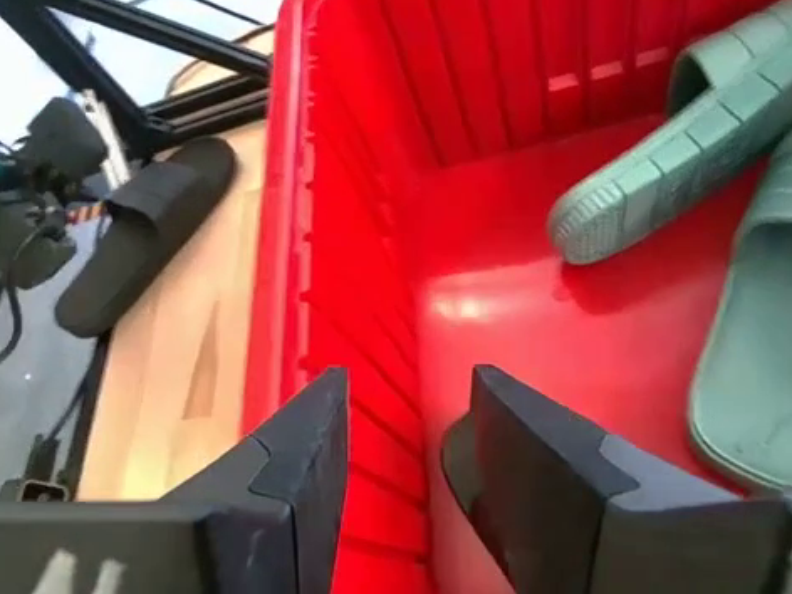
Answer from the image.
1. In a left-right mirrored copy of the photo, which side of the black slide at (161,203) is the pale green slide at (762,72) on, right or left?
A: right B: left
B
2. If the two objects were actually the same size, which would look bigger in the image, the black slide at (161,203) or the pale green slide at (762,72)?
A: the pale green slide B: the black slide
A
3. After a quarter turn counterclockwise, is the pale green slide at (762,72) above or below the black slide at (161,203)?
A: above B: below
A
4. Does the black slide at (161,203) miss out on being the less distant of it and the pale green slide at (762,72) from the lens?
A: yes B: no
A
